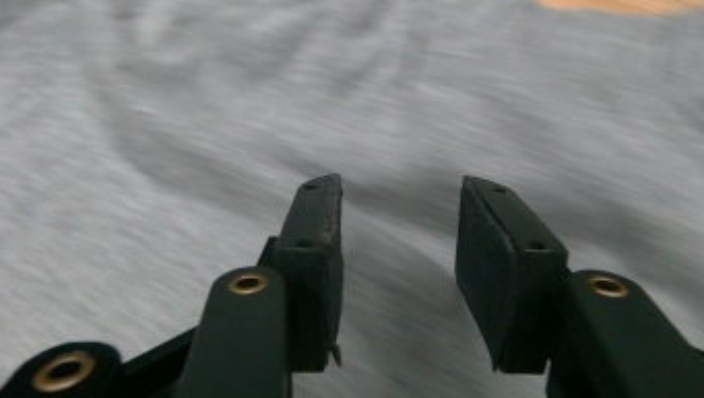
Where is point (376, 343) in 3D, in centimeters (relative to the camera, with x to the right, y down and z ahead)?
(0.7, 3.9, 12.1)

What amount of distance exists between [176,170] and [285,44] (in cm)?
7.2

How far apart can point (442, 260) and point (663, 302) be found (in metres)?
0.063

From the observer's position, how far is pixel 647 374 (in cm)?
5.3

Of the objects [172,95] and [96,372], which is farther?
[172,95]

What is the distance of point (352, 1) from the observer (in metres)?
0.202

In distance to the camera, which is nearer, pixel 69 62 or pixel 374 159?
pixel 374 159

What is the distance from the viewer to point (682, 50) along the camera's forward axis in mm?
177

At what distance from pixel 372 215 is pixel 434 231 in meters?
0.020

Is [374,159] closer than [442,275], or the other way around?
[442,275]

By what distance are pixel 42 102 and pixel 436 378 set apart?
0.176 meters

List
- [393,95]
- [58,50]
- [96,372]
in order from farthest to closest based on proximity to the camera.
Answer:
[58,50] > [393,95] > [96,372]

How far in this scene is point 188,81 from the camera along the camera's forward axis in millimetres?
179

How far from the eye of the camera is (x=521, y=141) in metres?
0.156

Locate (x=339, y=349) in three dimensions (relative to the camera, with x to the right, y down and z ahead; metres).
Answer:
(-0.003, 0.041, 0.121)

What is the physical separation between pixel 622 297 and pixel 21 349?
147 mm

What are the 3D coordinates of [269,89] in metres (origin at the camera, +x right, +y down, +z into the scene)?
(-0.032, -0.042, 0.175)

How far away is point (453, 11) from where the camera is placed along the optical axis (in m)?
0.196

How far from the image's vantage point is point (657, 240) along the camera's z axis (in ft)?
0.436

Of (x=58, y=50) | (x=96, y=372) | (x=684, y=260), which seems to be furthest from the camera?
(x=58, y=50)

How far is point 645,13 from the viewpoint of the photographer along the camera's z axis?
19.0 centimetres

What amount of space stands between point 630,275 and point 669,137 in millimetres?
60

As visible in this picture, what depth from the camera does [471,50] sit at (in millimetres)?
182
